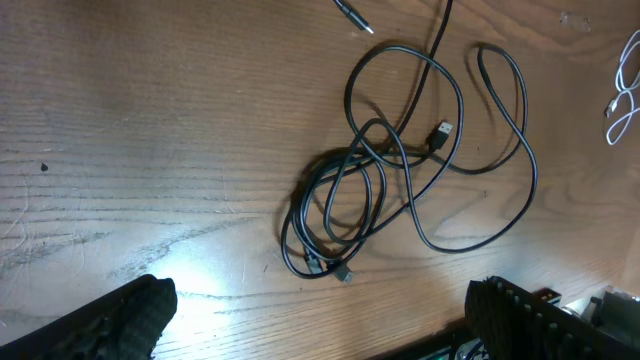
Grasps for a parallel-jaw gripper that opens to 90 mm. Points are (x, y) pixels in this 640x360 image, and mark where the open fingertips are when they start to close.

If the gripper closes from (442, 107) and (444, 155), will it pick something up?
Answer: No

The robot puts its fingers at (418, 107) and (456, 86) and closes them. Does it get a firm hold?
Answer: Yes

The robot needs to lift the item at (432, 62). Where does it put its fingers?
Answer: [[428, 116], [450, 100]]

